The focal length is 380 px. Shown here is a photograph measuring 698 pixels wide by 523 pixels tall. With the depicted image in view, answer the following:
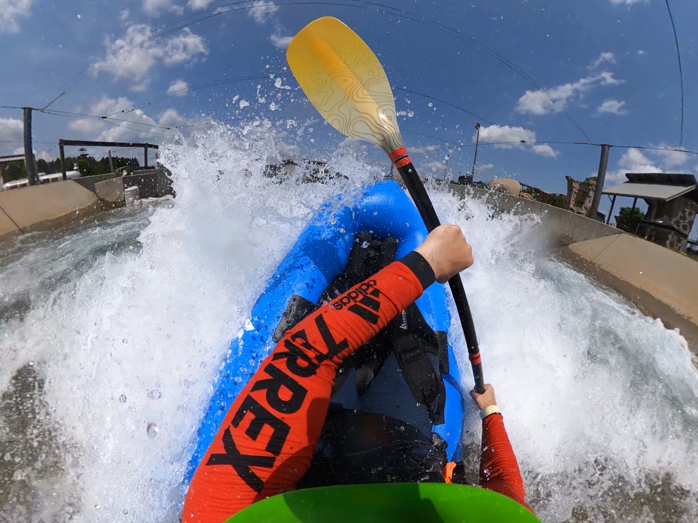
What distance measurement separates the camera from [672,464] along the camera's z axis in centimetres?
253

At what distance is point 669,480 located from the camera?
7.97 feet

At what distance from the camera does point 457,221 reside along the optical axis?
4.91m

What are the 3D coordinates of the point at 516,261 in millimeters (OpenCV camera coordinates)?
(2228, -5, 5122)

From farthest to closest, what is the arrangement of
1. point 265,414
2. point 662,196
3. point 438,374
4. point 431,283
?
point 662,196
point 438,374
point 431,283
point 265,414

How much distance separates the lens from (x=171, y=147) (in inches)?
121

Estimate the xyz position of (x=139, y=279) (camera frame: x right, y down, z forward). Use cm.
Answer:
(-146, 12, 267)

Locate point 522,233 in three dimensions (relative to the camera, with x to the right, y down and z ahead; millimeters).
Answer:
(2923, -475, 6475)

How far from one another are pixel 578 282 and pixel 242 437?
5.25 metres

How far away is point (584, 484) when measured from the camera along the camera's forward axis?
231 centimetres

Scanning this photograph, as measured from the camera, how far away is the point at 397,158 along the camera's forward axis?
200 cm

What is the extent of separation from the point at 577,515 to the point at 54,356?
3418 millimetres

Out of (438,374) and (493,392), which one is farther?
(493,392)

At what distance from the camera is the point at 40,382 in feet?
8.22

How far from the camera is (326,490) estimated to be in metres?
0.72

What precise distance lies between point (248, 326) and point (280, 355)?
83 centimetres

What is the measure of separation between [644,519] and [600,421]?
634mm

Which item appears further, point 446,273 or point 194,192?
point 194,192

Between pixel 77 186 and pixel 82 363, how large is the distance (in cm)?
563

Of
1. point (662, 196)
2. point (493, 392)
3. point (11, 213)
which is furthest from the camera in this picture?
point (662, 196)

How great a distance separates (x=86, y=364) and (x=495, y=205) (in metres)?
6.85

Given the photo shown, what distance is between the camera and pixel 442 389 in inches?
68.0

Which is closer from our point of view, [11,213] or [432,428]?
[432,428]
